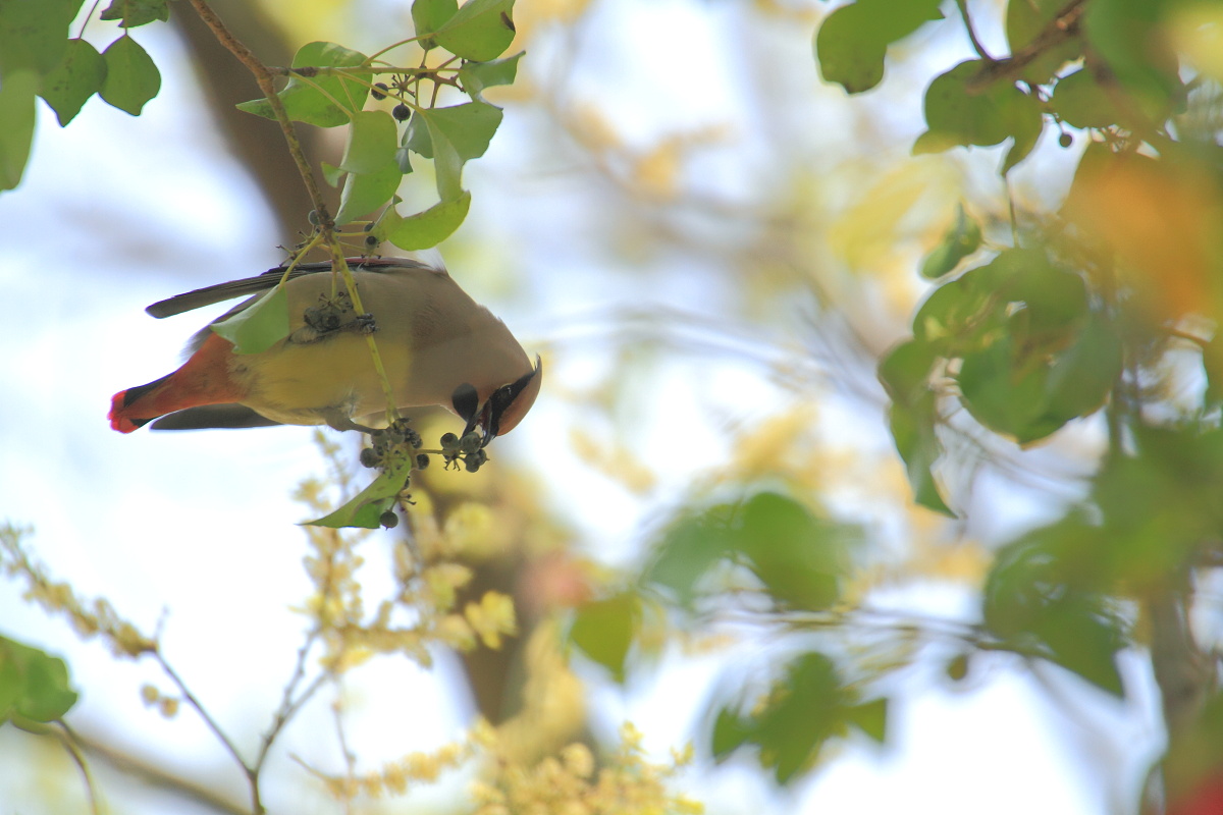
Input: Could you figure out which of the bird hanging upside down and the surface at (129, 77) is farther away?
Options: the surface at (129, 77) | the bird hanging upside down
Output: the bird hanging upside down
Input: Could you estimate how far the surface at (53, 23) is from the camera?
Options: 19.9 cm | 37.6 cm
Output: 37.6 cm
Input: What's the distance between the surface at (53, 23) and the surface at (946, 112)?
Options: 22.1 cm | 36.8 cm | 61.2 cm | 13.3 cm
Output: 22.1 cm
Input: How far away does the surface at (118, 78) sit from the point where this was shot?
Options: 69.3 cm | 115.4 cm | 41.6 cm | 192.3 cm
Output: 41.6 cm
Input: distance camera the surface at (946, 112)
Options: 28.4 cm | 42.2 cm | 19.1 cm | 12.9 cm
Output: 42.2 cm
